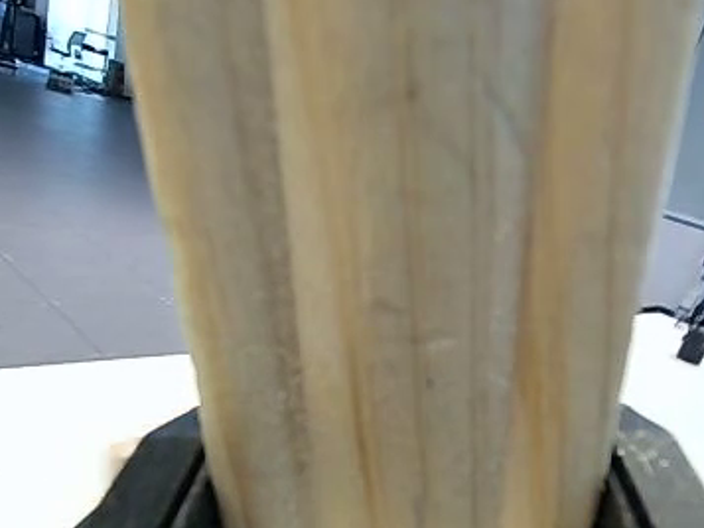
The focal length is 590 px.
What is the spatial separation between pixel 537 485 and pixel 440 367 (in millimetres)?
18

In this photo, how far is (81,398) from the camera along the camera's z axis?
46.4cm

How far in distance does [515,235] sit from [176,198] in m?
0.032

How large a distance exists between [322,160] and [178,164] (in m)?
0.013

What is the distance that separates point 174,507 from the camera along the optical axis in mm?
62

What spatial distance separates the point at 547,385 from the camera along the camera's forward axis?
58 millimetres

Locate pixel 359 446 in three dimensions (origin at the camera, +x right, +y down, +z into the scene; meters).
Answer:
(0.001, 0.019, 0.061)

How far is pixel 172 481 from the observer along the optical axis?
0.065 metres

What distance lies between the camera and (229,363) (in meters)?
0.061

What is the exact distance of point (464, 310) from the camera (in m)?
0.057

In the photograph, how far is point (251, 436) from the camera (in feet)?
0.205

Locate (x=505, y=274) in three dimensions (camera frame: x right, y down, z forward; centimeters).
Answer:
(1.5, 0.1, 5.7)

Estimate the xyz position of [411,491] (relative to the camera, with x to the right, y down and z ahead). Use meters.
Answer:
(0.006, 0.025, 0.062)

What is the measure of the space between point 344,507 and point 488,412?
0.019 meters

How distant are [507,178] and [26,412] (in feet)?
1.508

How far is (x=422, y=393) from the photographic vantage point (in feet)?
0.193

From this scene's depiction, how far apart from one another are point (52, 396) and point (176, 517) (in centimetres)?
44.8

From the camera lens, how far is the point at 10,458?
38.0cm
